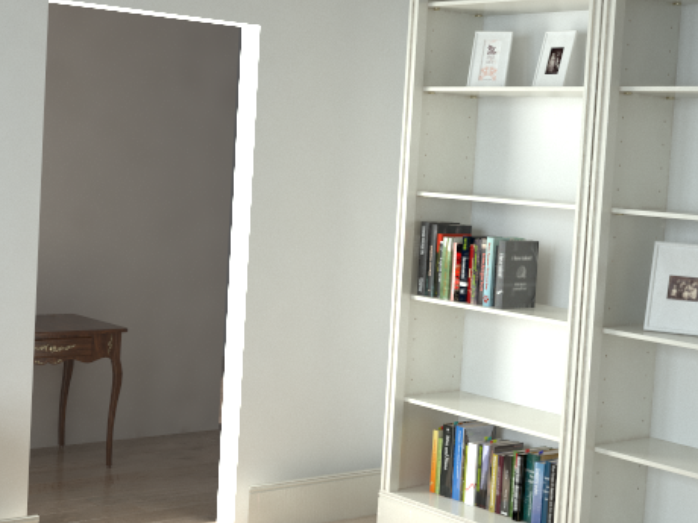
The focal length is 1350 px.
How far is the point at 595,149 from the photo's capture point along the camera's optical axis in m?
4.51

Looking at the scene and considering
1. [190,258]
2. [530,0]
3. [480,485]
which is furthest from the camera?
[190,258]

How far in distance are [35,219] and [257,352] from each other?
43.9 inches

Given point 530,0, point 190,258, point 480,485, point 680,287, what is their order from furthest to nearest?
point 190,258
point 480,485
point 530,0
point 680,287

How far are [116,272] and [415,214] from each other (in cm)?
210

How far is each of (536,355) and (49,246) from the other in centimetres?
258

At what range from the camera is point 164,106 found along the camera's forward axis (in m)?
6.87

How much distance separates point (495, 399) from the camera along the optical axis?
5393 mm

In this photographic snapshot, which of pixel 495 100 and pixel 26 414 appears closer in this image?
pixel 26 414

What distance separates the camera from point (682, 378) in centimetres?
471

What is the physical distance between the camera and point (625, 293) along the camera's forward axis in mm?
4651

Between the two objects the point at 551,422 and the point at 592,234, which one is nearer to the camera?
the point at 592,234

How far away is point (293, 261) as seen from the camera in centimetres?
545

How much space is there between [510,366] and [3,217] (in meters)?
2.04

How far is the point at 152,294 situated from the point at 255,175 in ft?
6.04

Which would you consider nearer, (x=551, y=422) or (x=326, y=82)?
(x=551, y=422)

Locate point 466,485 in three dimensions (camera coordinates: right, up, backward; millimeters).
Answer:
(455, -867, -5210)

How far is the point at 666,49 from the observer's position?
184 inches

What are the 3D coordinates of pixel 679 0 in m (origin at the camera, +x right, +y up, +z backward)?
(1.13, 0.89, -4.59)

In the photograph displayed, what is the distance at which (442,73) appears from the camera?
5.32 metres

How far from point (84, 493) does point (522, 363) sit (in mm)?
1988

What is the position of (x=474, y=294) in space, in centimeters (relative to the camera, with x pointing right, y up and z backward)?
(47, -13, -508)

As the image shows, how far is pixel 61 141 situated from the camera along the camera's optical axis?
6.52 m
